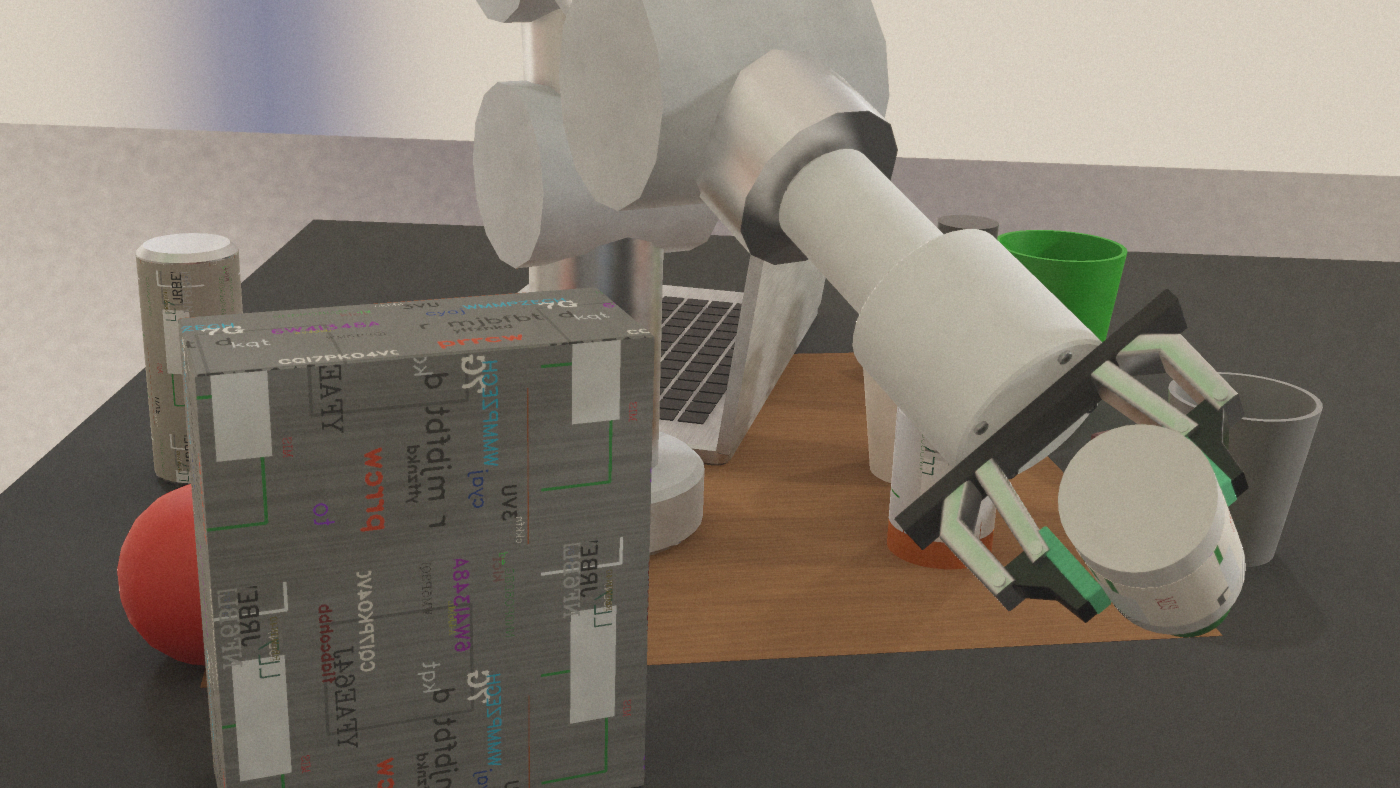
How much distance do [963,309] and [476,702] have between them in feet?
0.753

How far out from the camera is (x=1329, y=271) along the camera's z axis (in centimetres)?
142.5

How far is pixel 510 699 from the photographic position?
0.590 m

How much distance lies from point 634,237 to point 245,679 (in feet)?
1.046

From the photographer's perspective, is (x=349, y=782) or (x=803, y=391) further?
(x=803, y=391)

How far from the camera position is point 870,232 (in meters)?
0.547

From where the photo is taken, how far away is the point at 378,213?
4340 mm

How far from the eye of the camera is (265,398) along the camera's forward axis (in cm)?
51.9

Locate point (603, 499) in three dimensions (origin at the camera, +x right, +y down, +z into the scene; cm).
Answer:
(-3.5, 3.8, 57.8)

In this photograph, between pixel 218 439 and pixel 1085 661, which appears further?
pixel 1085 661

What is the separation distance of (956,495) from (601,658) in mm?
163

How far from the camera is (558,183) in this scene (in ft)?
2.446

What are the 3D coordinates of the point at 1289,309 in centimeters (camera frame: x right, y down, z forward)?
(48.0, -6.9, 130.3)

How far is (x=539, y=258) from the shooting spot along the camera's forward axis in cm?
77.0

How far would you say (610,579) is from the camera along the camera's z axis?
589mm

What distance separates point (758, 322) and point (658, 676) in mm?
283

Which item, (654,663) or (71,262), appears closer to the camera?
(654,663)

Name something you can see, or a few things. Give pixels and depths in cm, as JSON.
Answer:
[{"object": "box", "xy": [424, 541], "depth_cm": 55.7}]
